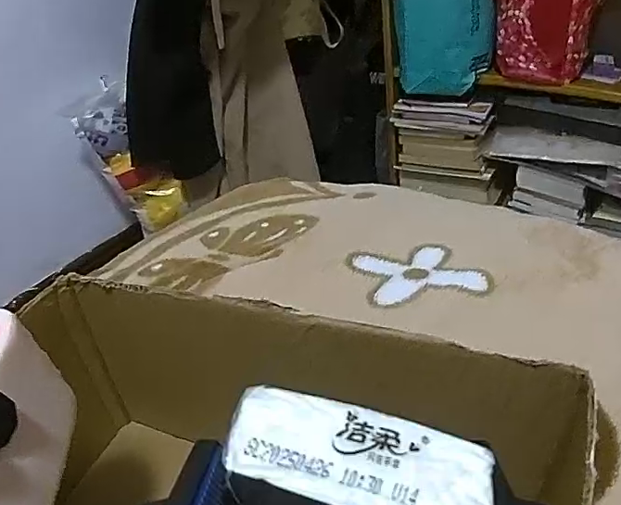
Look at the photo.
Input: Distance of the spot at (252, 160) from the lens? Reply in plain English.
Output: It's 122.0 cm away.
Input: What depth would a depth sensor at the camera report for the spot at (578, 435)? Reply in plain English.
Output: About 16.2 cm.
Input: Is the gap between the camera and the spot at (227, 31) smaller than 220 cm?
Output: Yes.
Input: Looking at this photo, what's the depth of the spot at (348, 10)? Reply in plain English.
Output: Somewhere near 119.7 cm.
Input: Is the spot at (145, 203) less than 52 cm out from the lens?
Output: No.
